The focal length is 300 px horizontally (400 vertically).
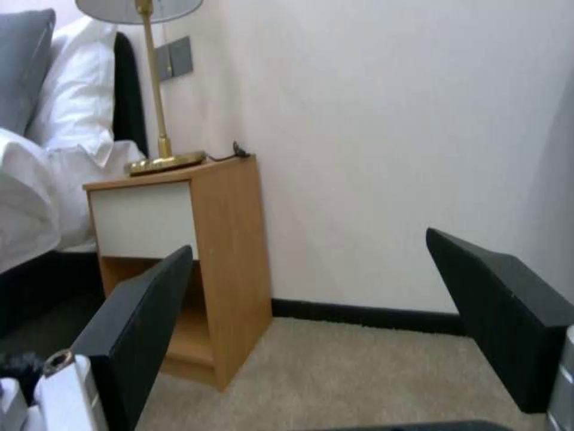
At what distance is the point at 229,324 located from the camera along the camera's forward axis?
79.9 cm

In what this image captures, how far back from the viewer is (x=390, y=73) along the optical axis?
771 millimetres

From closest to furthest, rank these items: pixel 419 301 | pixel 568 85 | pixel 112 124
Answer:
pixel 568 85, pixel 419 301, pixel 112 124

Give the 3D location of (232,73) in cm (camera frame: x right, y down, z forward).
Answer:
(-17.5, -33.8, 95.6)

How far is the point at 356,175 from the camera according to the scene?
2.799 feet

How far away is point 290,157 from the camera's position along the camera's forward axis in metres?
0.93

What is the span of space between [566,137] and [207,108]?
0.98 meters

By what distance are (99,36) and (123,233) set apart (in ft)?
1.91

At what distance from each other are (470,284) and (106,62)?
122.4 cm

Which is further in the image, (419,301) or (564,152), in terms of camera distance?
(419,301)

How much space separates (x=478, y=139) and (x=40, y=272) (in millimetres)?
1162

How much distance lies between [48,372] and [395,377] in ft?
2.55

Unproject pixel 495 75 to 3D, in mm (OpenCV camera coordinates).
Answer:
(489, -240, 682)

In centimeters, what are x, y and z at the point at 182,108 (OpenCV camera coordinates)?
(-37.4, -28.2, 105.8)

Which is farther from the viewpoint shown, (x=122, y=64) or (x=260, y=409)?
(x=122, y=64)

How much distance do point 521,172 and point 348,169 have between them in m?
0.41

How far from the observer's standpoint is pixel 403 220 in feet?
2.70

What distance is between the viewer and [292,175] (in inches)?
36.68

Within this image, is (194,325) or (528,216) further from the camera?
(194,325)

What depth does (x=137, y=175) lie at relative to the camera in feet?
2.60

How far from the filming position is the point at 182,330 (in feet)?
2.97

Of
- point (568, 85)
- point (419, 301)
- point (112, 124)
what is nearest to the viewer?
point (568, 85)

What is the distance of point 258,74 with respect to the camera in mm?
920
